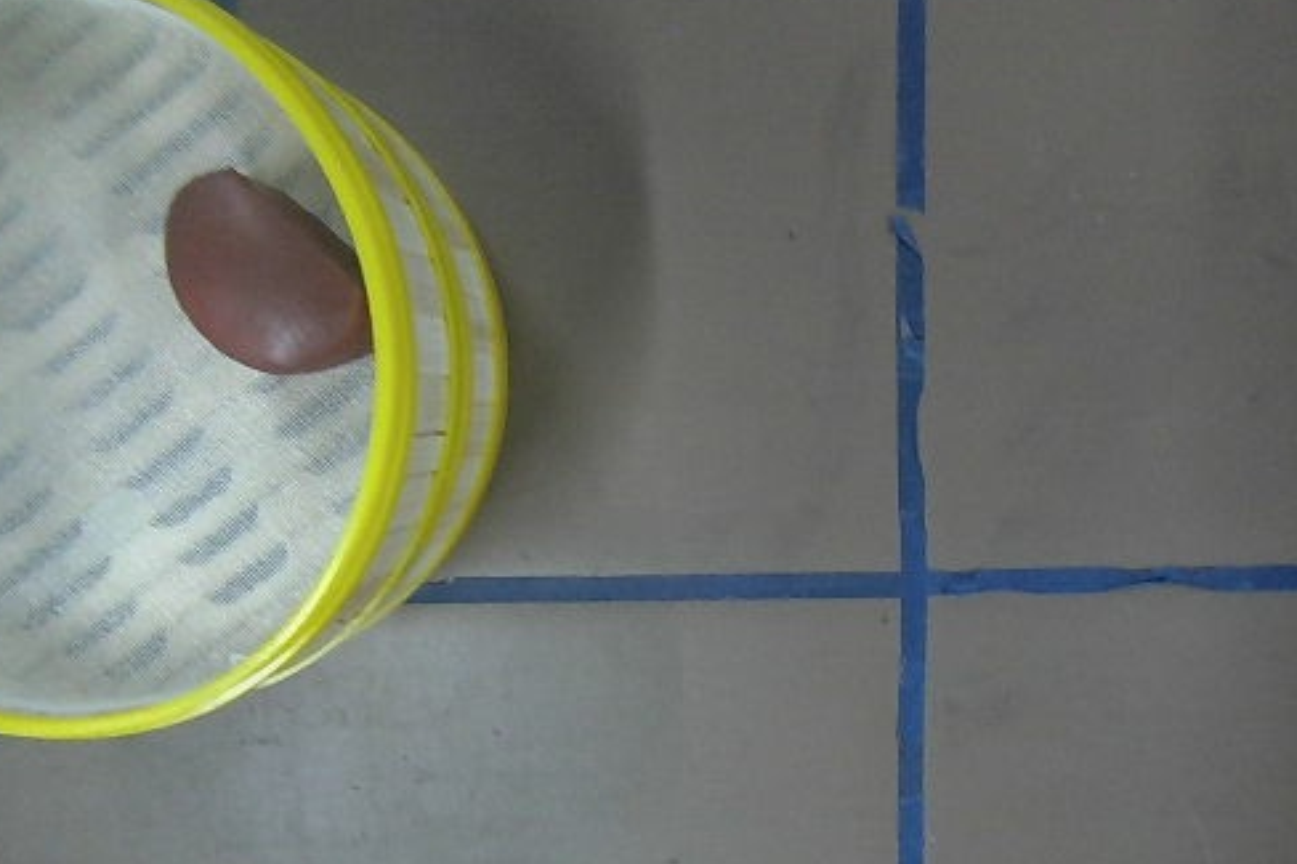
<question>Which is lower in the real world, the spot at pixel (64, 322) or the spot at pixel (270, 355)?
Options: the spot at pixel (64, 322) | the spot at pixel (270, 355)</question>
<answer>the spot at pixel (64, 322)</answer>
